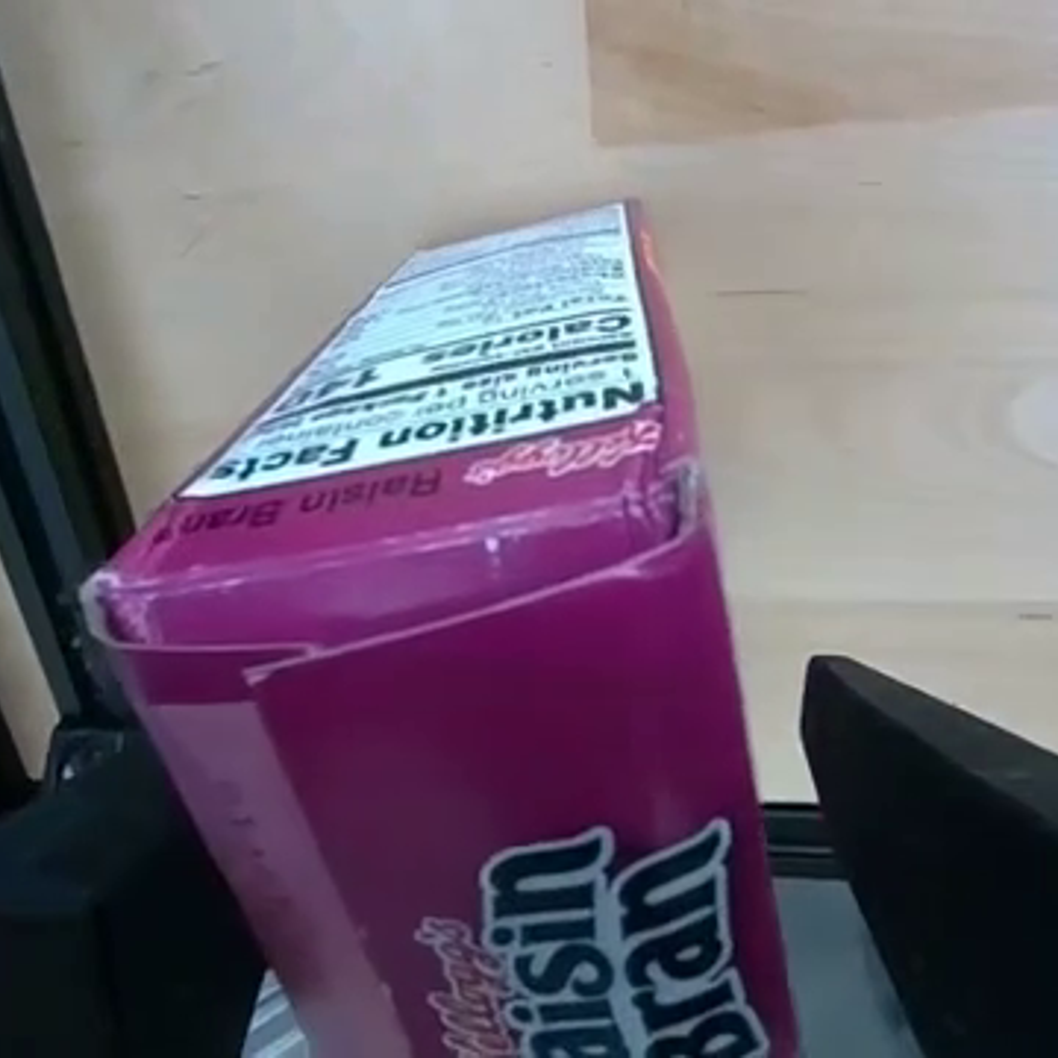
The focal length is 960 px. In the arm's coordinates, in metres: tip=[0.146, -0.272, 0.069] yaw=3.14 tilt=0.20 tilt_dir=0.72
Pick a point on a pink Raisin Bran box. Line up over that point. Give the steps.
Pink Raisin Bran box: at (407, 612)
Going straight down, the gripper lands at: (608, 444)
Offset right in the picture ≈ -0.008 m
Offset up in the picture ≈ 0.039 m, after correcting for the viewing angle (in raw pixels, the point is below the landing spot)
Picture right, in the arm's axes = (cos(yaw), sin(yaw)) = (cos(3.14), sin(3.14)) = (-1.000, 0.002)
Picture up, in the arm's axes = (-sin(yaw), cos(yaw)) = (-0.002, -1.000)
Move = offset right × picture right + offset up × picture up = -0.008 × (-1.000, 0.002) + 0.039 × (-0.002, -1.000) = (0.008, -0.039) m
Target = tip + move = (0.146, -0.272) + (0.008, -0.039) = (0.154, -0.311) m
Length of the move = √(0.008² + (-0.039)²) = 0.040 m
Lined up before the move (within 0.02 m)? 0.040 ≥ 0.02, so no
